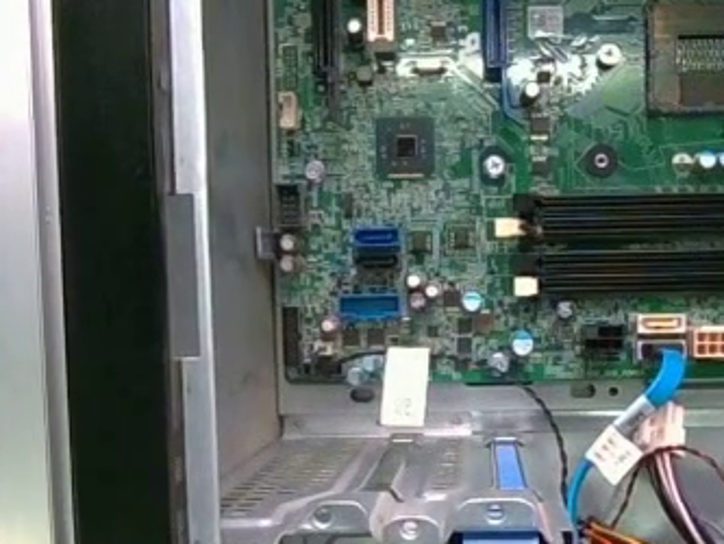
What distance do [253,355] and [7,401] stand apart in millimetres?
124

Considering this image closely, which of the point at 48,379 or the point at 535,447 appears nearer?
the point at 535,447

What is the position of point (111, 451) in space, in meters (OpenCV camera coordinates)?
(-0.048, 0.035, 0.170)

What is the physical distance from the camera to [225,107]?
0.279 m

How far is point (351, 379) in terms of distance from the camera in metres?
0.312

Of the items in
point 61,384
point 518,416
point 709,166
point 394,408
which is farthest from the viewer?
point 61,384

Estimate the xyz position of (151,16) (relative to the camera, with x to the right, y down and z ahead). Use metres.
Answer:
(-0.039, -0.048, 0.171)

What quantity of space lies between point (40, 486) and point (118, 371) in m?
0.213

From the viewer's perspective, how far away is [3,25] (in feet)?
1.187

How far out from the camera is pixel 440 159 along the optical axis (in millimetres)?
318

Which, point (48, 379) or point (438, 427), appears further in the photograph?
point (48, 379)

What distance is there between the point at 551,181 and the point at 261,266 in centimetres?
10.9

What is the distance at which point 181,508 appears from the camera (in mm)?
172

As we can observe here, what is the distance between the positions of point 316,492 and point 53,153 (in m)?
0.204

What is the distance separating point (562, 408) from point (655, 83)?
0.124 m

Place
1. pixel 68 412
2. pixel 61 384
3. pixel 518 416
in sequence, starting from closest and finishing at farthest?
pixel 68 412 → pixel 518 416 → pixel 61 384

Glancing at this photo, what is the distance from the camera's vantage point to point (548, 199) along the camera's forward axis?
306 mm

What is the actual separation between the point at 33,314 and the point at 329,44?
0.159 metres

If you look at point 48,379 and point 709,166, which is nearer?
point 709,166

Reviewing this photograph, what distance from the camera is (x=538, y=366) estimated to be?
0.311 meters

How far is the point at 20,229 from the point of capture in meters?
0.359

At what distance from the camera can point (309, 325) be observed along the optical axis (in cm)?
32.2

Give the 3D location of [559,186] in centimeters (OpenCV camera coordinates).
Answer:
(7.3, -3.1, 31.2)
